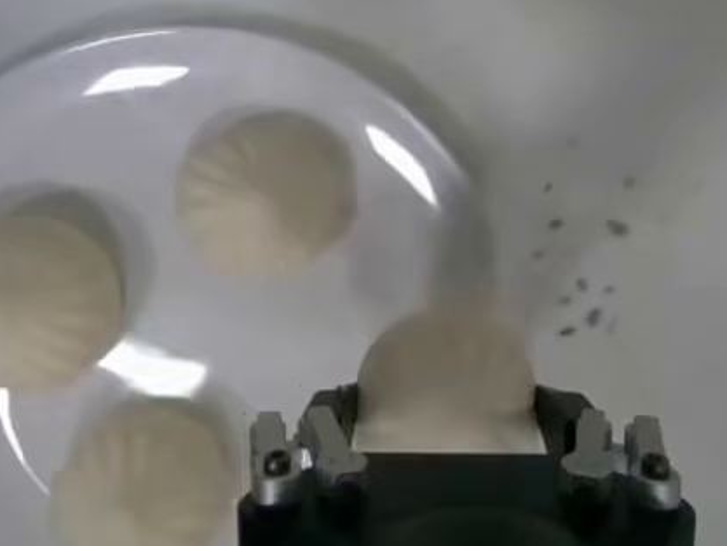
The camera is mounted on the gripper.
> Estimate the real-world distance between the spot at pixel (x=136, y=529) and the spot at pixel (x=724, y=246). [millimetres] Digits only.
408
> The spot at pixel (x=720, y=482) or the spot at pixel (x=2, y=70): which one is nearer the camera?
spot at pixel (x=2, y=70)
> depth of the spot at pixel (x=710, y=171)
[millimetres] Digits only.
368
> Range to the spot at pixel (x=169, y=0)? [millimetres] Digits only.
324
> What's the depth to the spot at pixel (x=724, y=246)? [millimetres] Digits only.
373
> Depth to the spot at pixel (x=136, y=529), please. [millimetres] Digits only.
325
